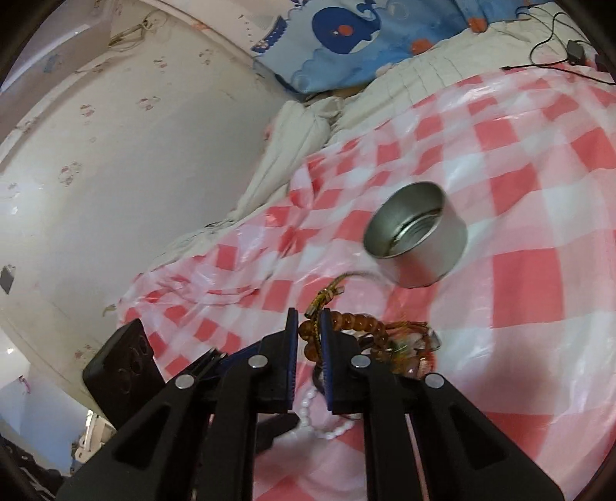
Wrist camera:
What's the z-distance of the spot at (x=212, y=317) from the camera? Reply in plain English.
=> Relative to the camera, the spot at (x=212, y=317) sits at a depth of 493 mm.
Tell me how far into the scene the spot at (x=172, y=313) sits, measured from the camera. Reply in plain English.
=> Relative to the camera, the spot at (x=172, y=313) sits at a depth of 515 mm.
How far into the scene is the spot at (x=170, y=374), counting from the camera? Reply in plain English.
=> The spot at (x=170, y=374) sits 390 mm from the camera.
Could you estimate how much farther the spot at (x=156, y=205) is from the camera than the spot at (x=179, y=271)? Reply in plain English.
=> Along the optical axis, the spot at (x=156, y=205) is offset behind the spot at (x=179, y=271) by 286 mm.
